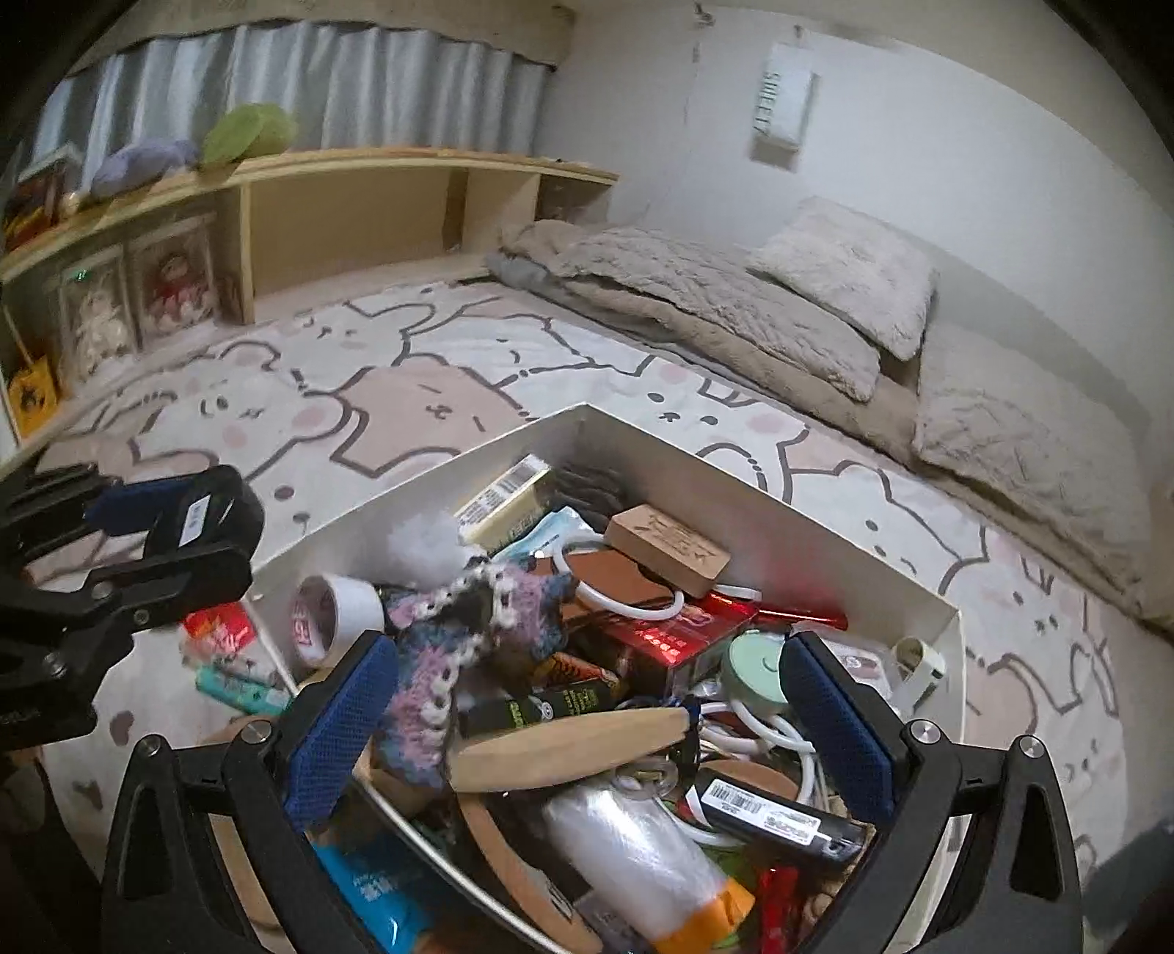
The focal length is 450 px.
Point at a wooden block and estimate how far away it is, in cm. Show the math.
Position in the image: (668, 547)
Edge pixels: (616, 515), (716, 578)
Apparent size = √((716 − 616)² + (578 − 515)²) = 118 px
Actual size ≈ 7.4 cm
Distance = focal length × actual size / apparent size = 450 × 7.4 / 118 = 28.2 cm
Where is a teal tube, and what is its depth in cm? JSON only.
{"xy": [240, 689], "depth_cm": 20.2}
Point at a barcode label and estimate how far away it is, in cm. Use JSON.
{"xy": [777, 811], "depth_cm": 13.8}
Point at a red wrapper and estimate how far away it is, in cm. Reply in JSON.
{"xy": [220, 627], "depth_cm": 23.1}
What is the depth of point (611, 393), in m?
0.605
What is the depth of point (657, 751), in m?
0.164
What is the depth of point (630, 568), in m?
0.266
